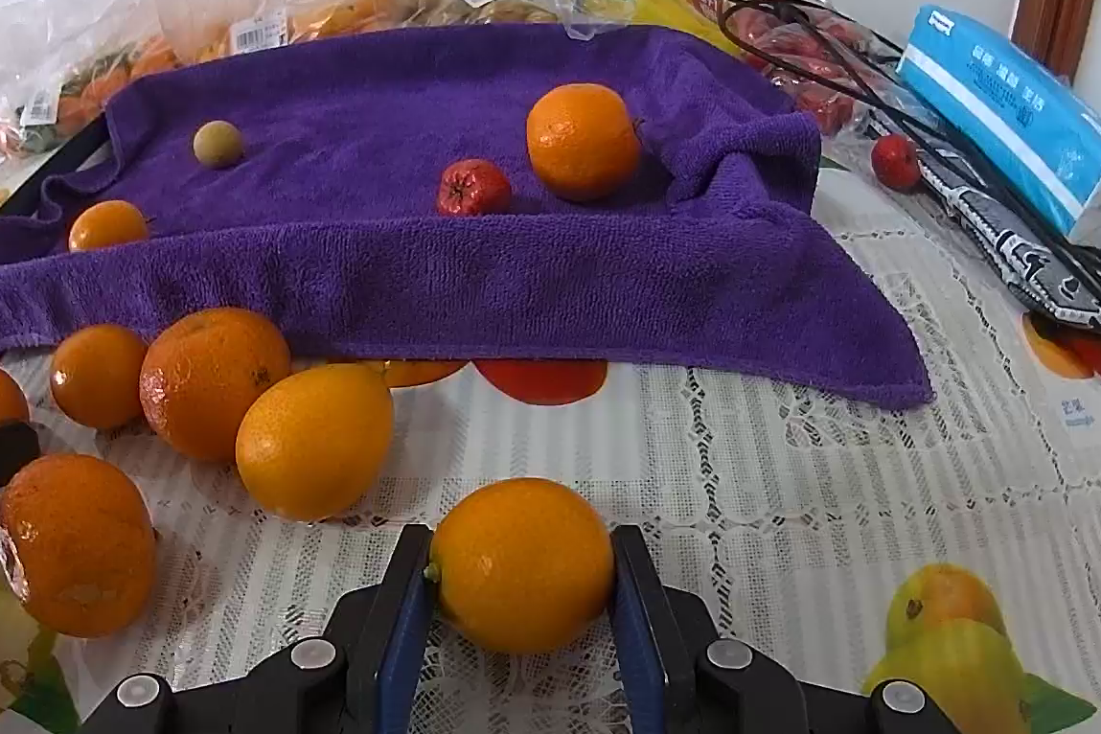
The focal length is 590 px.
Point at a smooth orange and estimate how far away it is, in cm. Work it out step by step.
Position in the image: (522, 566)
Edge pixels: (438, 587), (611, 547)
Size in the image = sqrt((611 - 438)**2 + (587 - 547)**2) = 178 px
True size ~ 3.2 cm
Depth = focal length * true size / size in the image = 590 * 3.2 / 178 = 10.6 cm
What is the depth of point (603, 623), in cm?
11.6
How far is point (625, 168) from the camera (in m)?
0.189
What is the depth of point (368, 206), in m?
0.212
